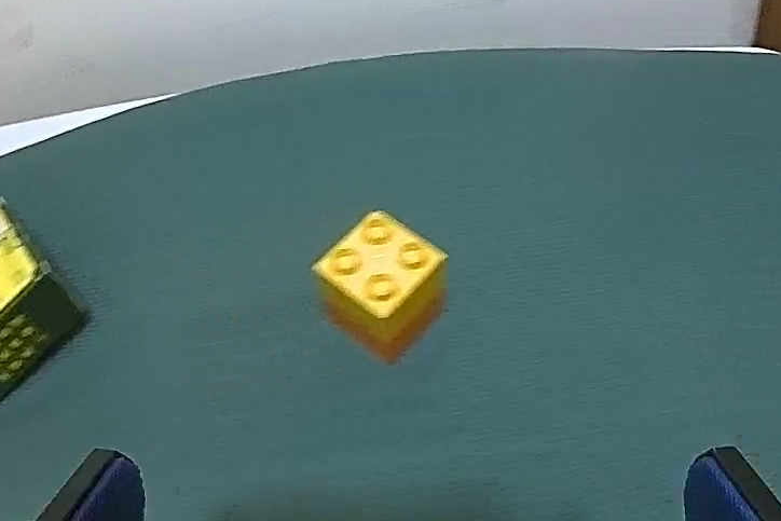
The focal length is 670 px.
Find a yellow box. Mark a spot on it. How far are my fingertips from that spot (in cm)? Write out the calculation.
Where the fingertips would meet: at (423, 437), depth ≈ 13.1 cm
Yellow box: at (381, 278), depth ≈ 21.6 cm
Ahead = object depth - fingertip depth = 21.6 - 13.1 = 8.5 cm
Right of the fingertips ≈ -1.4 cm
Down from the fingertips ≈ -2.9 cm
Total distance = √(ahead² + right² + down²) = √(8.5² + (-1.4)² + (-2.9)²) = 9.1 cm
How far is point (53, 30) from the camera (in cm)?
49.3
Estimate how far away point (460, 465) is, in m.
0.204
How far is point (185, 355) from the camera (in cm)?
23.4
